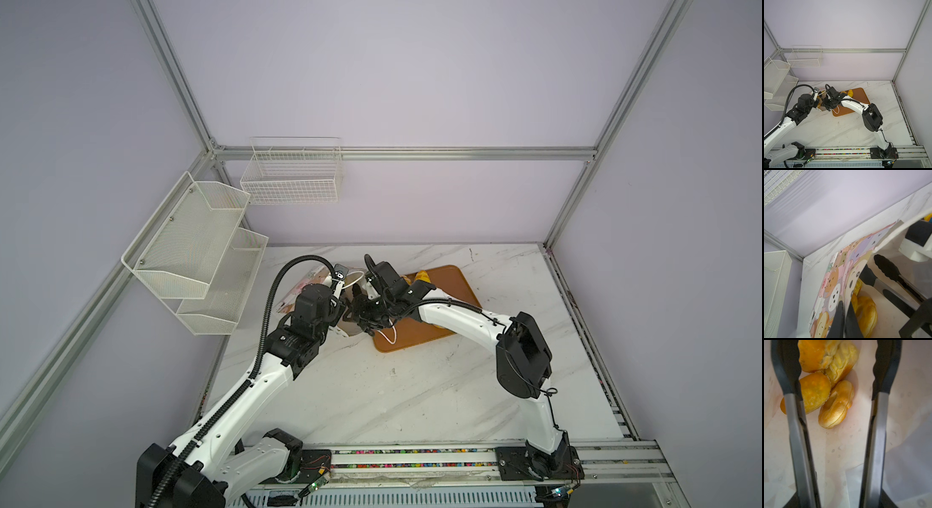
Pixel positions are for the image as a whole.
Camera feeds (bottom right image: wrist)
Determine how far the end effector tips are from the bun seen at (813, 394). No need to be exact. Tell me briefly. Answer: Something like 12 centimeters.
